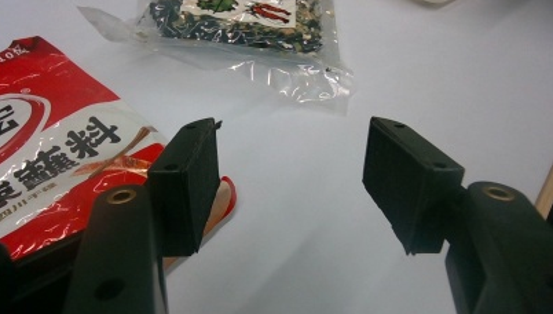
Question: How far is the red-and-white packet near <44, 160> from me, looking through this camera (mm)? Roughly is fine. Reply in plain English.
Answer: 162 mm from the camera.

Question: Estimate depth: pixel <226, 87>. Report lengths in mm. Roughly is fine. Reply in plain English.
Answer: I'd estimate 223 mm.

Question: i need the depth for pixel <165, 43>
Report lengths in mm. Roughly is fine. Reply in plain English.
Answer: 221 mm, roughly.

Question: Quick one: depth of pixel <416, 306> (mm)? Roughly is fine. Reply in plain English.
Answer: I'd estimate 144 mm.

Question: which one is more distant pixel <369, 33> or pixel <274, 50>
Reply in plain English.
Answer: Pixel <369, 33> lies farther out.

Question: Less than 100 mm from the camera: is that where pixel <544, 64> is? True or false?
Answer: False.

Question: Estimate the true distance between pixel <263, 62> and the red-and-white packet near <44, 160>. Report lengths in mm. Roughly is fine. Reply in plain English.
Answer: Best guess: 150 mm.

